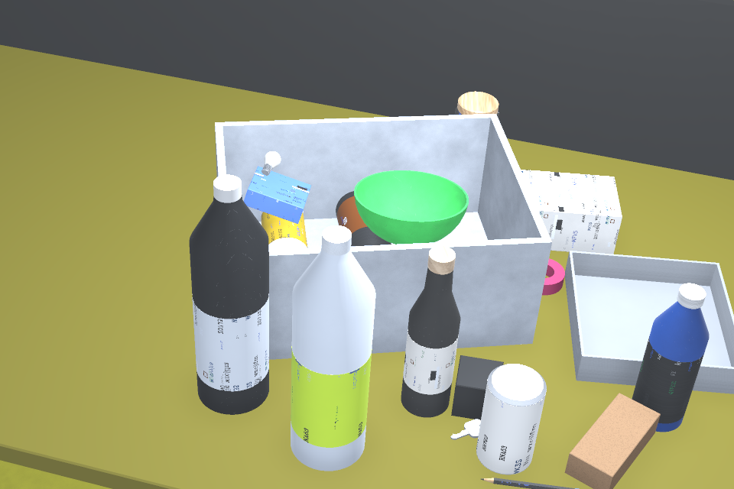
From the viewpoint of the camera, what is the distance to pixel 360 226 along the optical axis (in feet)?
5.067

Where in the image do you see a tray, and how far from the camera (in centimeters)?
(628,311), 154.7 centimeters

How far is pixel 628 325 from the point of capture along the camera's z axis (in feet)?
5.003

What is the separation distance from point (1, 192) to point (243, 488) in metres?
0.684

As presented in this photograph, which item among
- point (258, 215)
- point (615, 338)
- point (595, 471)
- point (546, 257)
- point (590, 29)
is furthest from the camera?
point (590, 29)

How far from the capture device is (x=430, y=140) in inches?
63.72

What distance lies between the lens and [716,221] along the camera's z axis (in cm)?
173.0

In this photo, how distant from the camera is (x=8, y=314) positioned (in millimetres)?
1483

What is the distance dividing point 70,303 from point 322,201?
39.0 centimetres

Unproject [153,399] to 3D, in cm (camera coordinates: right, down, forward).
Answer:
(-26.0, 18.9, 137.5)

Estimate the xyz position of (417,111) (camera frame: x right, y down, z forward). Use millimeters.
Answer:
(88, -231, 1952)

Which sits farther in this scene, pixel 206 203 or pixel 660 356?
pixel 206 203

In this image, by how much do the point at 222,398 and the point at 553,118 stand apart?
82.9 cm

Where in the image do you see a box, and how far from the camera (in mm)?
[612, 443], 1311 mm

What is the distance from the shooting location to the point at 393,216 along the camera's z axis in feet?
5.145

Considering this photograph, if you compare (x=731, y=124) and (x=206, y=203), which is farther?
(x=731, y=124)

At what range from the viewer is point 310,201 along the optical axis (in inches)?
65.15

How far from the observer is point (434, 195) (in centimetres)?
157.2

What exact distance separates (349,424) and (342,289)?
0.190m
